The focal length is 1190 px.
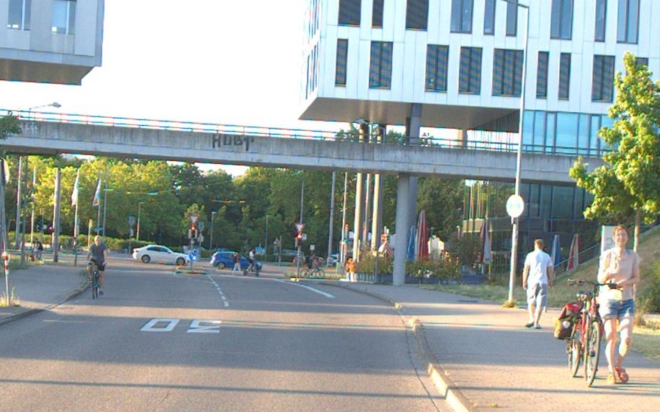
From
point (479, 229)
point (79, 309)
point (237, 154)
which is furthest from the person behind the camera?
point (479, 229)

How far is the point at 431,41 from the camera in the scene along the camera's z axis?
2846 inches

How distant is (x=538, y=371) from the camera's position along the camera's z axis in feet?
50.8

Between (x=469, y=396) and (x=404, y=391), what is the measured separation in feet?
5.00

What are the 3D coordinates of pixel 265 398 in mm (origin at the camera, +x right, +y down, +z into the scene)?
(-698, 1978, 12767)

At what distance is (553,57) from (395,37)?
965 cm

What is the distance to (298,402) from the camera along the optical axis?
41.1 ft

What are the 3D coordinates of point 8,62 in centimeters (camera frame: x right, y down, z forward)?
(-1965, -839, 7172)

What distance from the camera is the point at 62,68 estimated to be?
73124 millimetres

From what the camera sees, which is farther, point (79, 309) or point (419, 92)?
point (419, 92)

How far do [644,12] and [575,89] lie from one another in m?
6.09

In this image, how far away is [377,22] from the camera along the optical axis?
71.9 metres

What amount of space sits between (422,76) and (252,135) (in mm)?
14050

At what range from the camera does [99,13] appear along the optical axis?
7351 cm

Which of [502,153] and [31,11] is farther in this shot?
[31,11]

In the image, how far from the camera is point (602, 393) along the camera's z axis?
13.2 meters

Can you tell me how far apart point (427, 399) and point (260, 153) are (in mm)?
46753

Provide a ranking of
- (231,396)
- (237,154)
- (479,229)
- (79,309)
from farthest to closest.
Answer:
1. (479,229)
2. (237,154)
3. (79,309)
4. (231,396)

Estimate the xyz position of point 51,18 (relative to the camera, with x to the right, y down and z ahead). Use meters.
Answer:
(-17.20, -11.03, 72.74)

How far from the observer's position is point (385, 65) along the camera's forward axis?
2835 inches

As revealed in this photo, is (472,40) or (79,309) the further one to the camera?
(472,40)

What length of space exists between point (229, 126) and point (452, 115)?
2179 cm

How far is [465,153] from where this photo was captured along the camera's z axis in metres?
60.6
